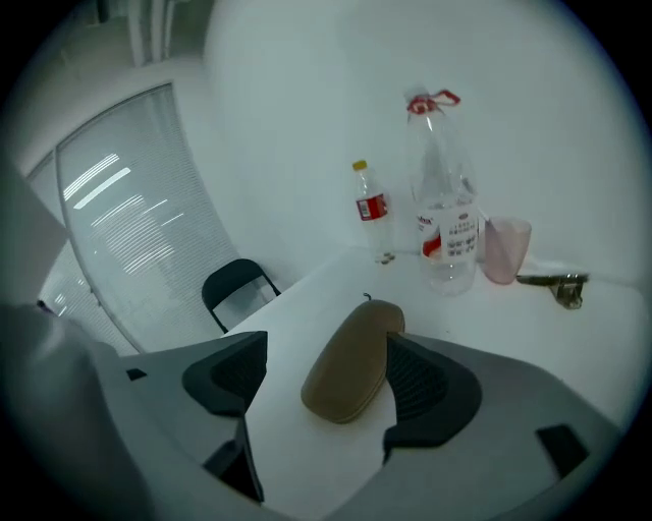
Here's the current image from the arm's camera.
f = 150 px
Quick sanity check: the small red-labelled bottle located at (370, 209) more than 740mm out from the camera? Answer yes or no.
Answer:
no
Quick sanity check: the point at (355, 357) more than 300mm out from the camera? Answer yes or no.
Answer:
no
Quick sanity check: the point at (442, 198) more than 300mm out from the camera? Answer yes or no.
Answer:
no
Quick sanity check: the point at (335, 196) more than 210mm out from the camera? Answer yes or no.
Answer:
yes
Quick sanity check: the point at (341, 345) more than 130mm out from the camera? Answer yes or no.
Answer:
yes
Quick sanity check: the point at (205, 197) more than 400mm out from the camera? Answer yes or no.
Answer:
yes
Let me know the depth of the point at (418, 138). Give it in millimeters. Roughly is fine.
Answer:
187
